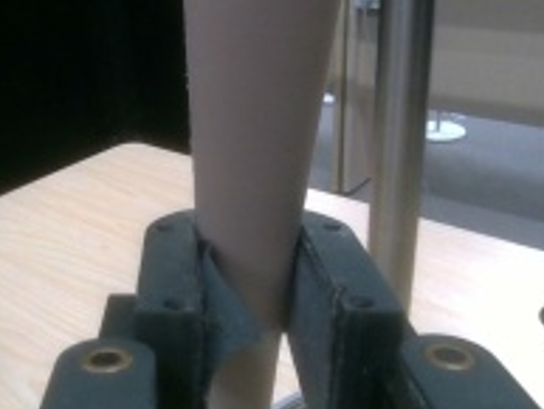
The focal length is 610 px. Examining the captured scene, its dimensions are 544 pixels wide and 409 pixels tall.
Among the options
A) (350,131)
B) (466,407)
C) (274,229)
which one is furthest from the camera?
(350,131)

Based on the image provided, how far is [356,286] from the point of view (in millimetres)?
79

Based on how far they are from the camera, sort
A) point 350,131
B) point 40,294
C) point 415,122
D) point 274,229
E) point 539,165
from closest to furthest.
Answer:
1. point 274,229
2. point 415,122
3. point 40,294
4. point 350,131
5. point 539,165

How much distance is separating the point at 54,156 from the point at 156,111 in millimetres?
341

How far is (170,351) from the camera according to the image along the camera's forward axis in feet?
0.24

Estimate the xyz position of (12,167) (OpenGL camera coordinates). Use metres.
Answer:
(-0.503, 0.071, -1.134)

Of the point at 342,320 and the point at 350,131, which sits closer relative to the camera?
the point at 342,320

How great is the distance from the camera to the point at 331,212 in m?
0.59

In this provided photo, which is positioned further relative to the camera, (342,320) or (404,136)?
(404,136)

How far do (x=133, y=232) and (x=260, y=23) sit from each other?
0.52 metres

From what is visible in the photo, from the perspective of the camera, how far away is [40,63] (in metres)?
1.16

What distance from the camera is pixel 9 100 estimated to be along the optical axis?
3.628 ft

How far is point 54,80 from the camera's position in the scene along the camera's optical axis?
3.933ft

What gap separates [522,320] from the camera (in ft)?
1.48

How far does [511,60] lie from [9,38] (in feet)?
3.72

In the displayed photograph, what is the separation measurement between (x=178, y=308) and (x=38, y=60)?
1202 millimetres

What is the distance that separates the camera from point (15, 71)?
3.627ft

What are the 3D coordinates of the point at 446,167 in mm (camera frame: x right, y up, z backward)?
(589, 124, -2208)

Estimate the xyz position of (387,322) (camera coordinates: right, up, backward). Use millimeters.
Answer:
(13, -14, -75)

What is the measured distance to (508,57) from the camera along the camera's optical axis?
5.043 ft

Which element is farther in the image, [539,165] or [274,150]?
[539,165]

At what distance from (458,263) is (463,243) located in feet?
0.10
